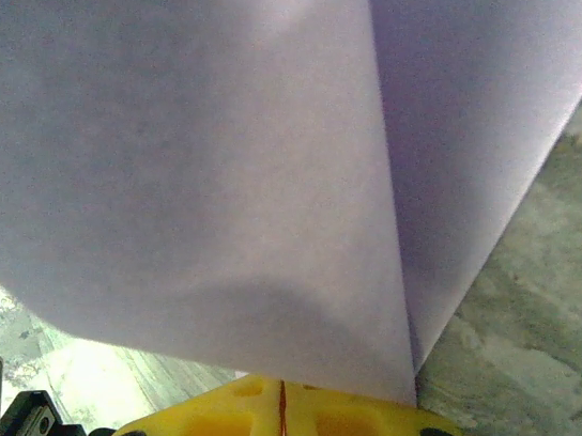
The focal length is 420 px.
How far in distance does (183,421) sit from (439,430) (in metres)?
0.040

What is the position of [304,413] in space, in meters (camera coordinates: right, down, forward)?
(0.002, 0.032, 0.069)

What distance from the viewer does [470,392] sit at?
6.1cm

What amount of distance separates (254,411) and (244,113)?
1.92 inches

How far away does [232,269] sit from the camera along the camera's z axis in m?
0.057

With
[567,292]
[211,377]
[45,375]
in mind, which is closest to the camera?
[567,292]

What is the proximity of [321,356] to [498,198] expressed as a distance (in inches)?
1.35

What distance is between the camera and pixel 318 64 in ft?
0.166

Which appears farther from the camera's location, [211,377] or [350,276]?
[211,377]

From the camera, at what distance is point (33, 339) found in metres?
0.636

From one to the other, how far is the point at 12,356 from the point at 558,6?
30.31 inches

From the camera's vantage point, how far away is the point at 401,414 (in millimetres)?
68

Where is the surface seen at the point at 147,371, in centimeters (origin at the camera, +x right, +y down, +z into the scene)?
(-6.8, 7.2, 19.3)

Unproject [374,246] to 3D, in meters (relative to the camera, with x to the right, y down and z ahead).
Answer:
(0.011, 0.004, 0.057)

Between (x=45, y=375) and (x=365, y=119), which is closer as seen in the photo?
(x=365, y=119)

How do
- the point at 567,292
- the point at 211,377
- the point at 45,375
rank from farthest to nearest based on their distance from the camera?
the point at 45,375 → the point at 211,377 → the point at 567,292

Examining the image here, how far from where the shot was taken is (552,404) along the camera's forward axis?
0.173 ft

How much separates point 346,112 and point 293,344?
0.035 metres

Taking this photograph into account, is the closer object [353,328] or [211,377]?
[353,328]

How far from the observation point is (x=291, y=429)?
2.55 inches

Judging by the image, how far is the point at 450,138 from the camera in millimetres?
53

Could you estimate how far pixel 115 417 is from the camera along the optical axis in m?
0.288
